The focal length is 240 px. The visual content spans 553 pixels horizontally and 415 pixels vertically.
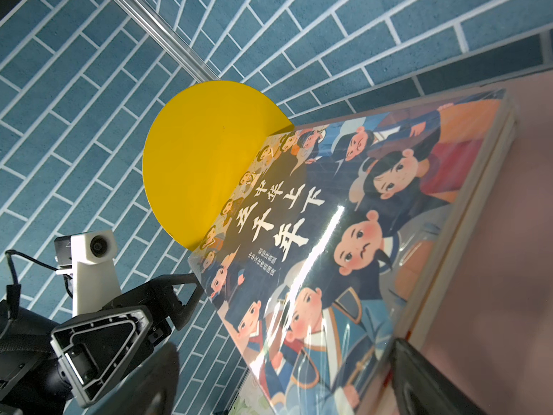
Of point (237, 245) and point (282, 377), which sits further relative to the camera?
point (237, 245)

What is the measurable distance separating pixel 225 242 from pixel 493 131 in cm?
20.6

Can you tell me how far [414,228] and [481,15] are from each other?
27.9 cm

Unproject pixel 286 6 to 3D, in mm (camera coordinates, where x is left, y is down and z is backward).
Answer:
(-15, -273, -359)

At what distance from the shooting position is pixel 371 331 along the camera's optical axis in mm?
97

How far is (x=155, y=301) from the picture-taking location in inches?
10.93

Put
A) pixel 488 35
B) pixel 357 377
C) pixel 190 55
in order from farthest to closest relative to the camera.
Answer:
pixel 190 55 > pixel 488 35 > pixel 357 377

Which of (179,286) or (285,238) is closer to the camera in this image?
(285,238)

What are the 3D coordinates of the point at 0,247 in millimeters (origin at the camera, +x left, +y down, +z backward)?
(510, 69, -452)

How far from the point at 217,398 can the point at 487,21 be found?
3.104 ft

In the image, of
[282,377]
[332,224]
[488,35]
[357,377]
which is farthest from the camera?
[488,35]

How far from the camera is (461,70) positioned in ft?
0.98

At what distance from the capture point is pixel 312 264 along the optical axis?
139 mm

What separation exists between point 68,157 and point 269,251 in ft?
1.75

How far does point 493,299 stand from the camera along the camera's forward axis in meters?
0.10

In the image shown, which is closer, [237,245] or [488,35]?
[237,245]

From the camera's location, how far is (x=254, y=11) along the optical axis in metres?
0.40

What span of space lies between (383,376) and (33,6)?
0.72 m

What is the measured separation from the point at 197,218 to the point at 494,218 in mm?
260

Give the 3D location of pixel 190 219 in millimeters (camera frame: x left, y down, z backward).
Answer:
(99, 14, -281)

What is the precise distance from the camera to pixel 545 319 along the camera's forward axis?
0.274ft

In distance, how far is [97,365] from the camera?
0.594 feet

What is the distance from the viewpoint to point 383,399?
9.2 centimetres
